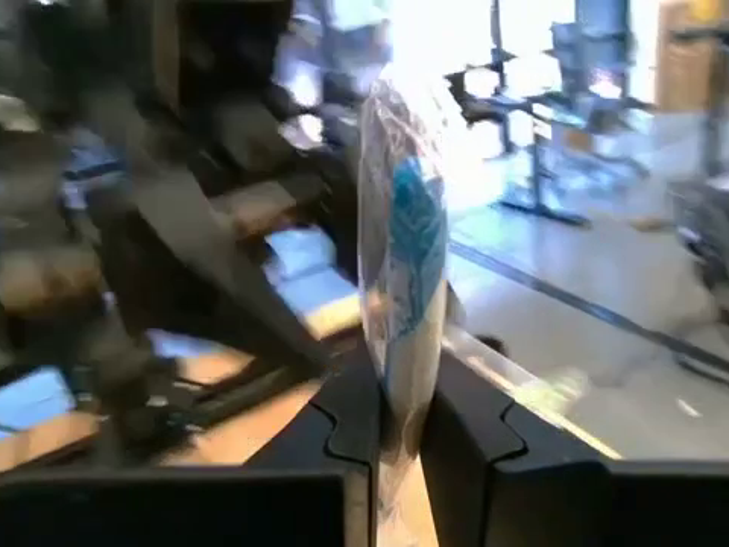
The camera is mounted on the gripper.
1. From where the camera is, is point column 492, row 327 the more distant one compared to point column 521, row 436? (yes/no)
yes
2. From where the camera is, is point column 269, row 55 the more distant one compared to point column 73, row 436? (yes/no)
no
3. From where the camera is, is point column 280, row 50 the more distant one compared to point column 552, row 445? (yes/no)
yes
